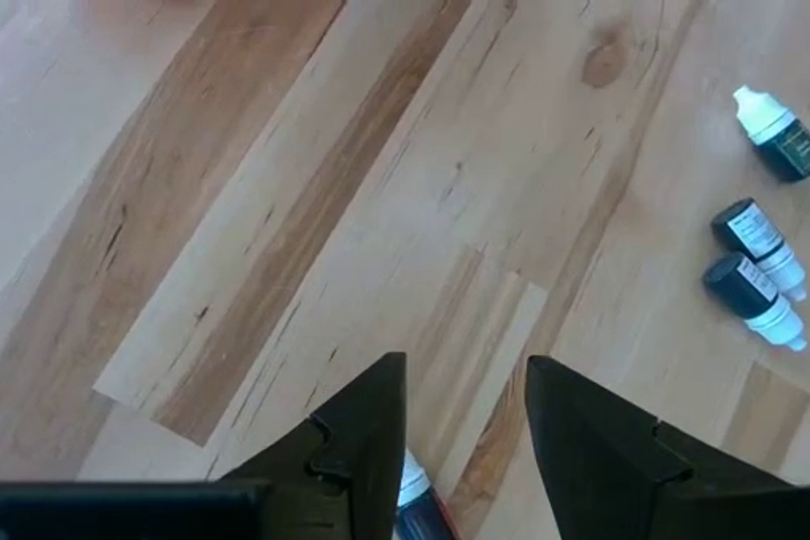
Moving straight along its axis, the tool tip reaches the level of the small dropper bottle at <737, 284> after 10.2 centimeters.
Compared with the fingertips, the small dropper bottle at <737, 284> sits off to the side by 11.6 centimeters to the right.
